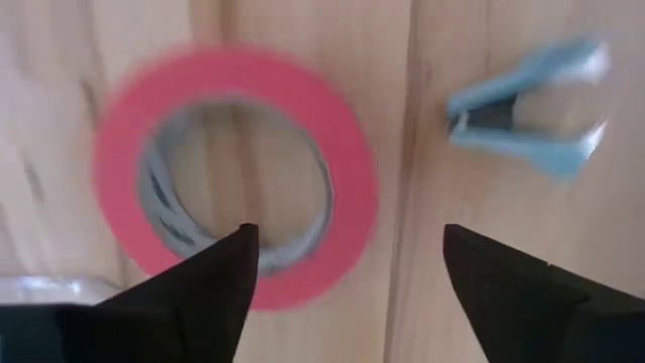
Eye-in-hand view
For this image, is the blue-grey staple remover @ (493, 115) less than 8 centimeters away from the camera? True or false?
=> False
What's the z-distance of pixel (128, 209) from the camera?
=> From the lens, pixel (128, 209) is about 14.3 centimeters away.
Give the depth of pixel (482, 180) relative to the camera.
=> The estimated depth of pixel (482, 180) from the camera is 15.8 centimeters.
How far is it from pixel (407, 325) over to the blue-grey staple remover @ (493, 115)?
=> The straight-line distance between pixel (407, 325) and the blue-grey staple remover @ (493, 115) is 12.4 centimeters.
